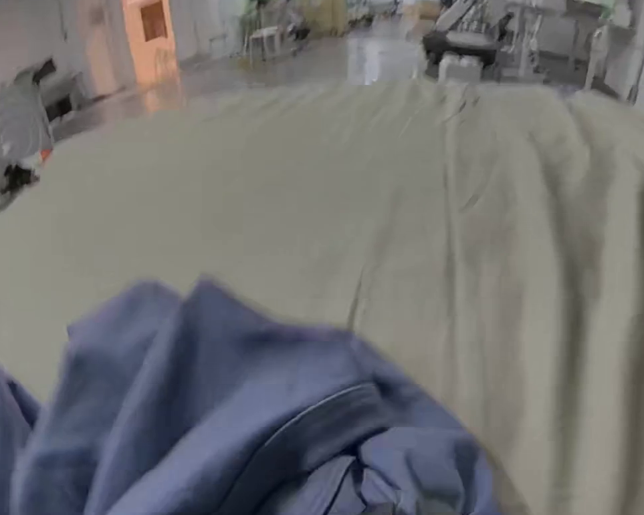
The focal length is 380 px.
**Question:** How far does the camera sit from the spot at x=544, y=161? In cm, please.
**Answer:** Roughly 35.4 centimetres.

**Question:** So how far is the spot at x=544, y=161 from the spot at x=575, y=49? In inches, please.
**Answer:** Somewhere around 181.1 inches.

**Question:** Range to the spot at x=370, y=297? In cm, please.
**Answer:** Maybe 22.7 centimetres.

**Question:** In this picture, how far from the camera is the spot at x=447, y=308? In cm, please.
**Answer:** Around 21.0 centimetres.

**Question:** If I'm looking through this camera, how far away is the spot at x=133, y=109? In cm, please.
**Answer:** Estimated at 460.4 centimetres.

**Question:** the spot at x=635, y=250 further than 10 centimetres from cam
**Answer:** yes

